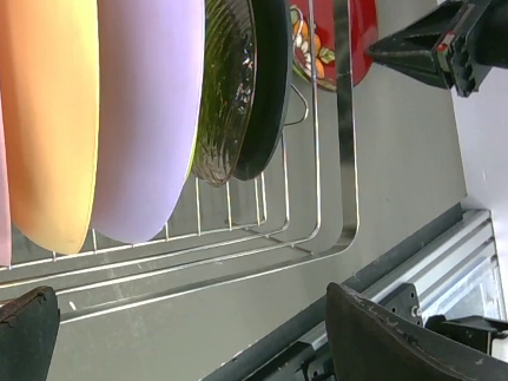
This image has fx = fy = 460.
- To bring the red plate near (364, 28) to the dish rack near (239, 230), should the robot move it toward the left or the right side of the image?
- Left.
- Toward the red plate near (364, 28) in the image: is the dish rack near (239, 230) moved up or down?
- Up.
- Would the gripper fingertips overshoot the red plate near (364, 28) given a forward move of 80cm?
- Yes.
